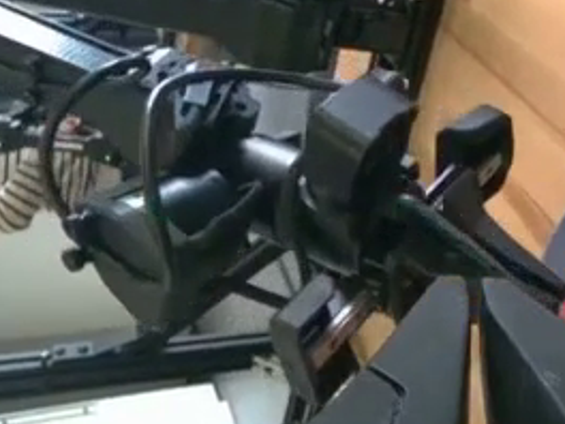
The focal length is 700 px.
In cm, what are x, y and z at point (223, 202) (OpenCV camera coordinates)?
(-2.8, -0.5, 36.8)

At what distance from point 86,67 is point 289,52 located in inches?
7.17

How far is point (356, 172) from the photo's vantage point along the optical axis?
29.1 centimetres

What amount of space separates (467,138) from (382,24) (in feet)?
0.86

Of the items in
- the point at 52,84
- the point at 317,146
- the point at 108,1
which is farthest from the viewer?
the point at 108,1

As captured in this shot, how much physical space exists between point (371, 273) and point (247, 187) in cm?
9.0

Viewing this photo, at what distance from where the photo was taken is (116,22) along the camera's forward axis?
54.4 centimetres

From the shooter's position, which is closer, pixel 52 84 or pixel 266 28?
pixel 52 84

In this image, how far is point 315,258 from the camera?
0.32 m

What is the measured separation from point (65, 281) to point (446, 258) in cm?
479.1

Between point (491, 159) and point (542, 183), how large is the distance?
116 millimetres

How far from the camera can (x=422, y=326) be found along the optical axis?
0.09 m

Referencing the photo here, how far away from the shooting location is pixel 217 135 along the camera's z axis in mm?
387

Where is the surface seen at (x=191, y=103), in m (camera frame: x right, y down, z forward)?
(-0.046, -0.058, 0.384)

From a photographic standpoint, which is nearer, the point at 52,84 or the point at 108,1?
the point at 52,84

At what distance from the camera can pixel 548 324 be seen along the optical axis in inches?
3.25

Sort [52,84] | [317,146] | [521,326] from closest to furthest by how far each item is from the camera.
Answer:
1. [521,326]
2. [317,146]
3. [52,84]

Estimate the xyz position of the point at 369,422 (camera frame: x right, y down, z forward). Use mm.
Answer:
(8, 19, 64)

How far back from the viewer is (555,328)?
0.268ft

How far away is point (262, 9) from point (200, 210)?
227 mm

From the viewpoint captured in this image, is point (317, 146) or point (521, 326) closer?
point (521, 326)

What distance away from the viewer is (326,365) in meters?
0.32

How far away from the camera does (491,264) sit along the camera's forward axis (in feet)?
0.96
